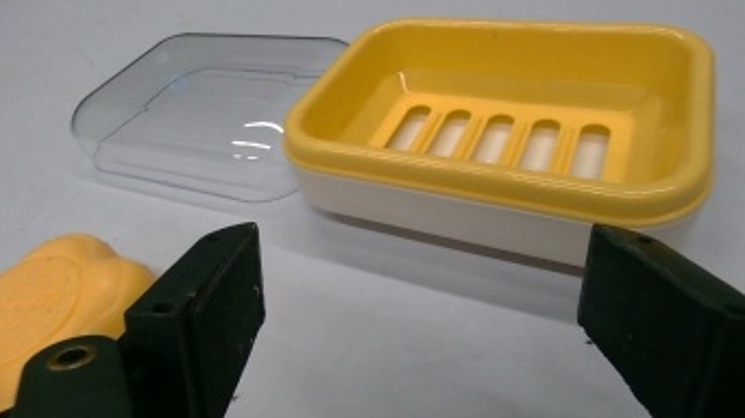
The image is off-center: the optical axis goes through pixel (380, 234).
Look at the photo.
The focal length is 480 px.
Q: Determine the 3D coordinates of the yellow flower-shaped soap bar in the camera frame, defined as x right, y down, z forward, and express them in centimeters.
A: [-8.6, 1.7, 12.7]
